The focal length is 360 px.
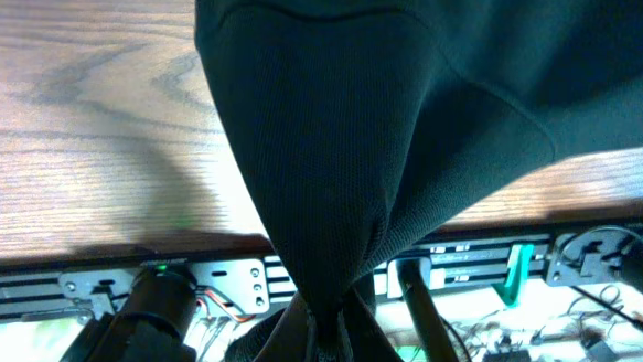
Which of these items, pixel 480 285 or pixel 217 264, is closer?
pixel 217 264

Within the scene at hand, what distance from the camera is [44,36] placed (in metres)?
0.291

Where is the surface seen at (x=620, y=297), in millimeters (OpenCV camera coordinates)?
(364, 142, 429)

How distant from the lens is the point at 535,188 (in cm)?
37.2

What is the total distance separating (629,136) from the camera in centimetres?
30.4

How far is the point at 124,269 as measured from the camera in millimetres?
348

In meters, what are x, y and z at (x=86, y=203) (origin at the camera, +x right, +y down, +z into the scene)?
(-0.229, 0.022, 0.351)

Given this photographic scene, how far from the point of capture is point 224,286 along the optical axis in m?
0.351

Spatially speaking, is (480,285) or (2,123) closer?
(2,123)

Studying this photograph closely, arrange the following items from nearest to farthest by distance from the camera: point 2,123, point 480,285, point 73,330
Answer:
1. point 2,123
2. point 73,330
3. point 480,285

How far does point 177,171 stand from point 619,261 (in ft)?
1.541

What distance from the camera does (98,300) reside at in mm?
343

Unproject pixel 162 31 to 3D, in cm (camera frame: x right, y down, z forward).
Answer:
(-13.1, -12.4, 29.4)

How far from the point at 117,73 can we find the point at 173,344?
0.239 meters

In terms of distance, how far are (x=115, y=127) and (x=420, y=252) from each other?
0.318m

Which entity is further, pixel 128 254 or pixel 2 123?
pixel 128 254

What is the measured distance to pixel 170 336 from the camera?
0.318 metres

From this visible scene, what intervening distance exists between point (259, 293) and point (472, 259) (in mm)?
226

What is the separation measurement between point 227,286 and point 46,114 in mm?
224

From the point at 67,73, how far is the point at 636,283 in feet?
1.887

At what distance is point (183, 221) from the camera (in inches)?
14.35

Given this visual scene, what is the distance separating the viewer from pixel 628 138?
306 mm

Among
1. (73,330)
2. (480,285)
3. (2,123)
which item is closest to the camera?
(2,123)
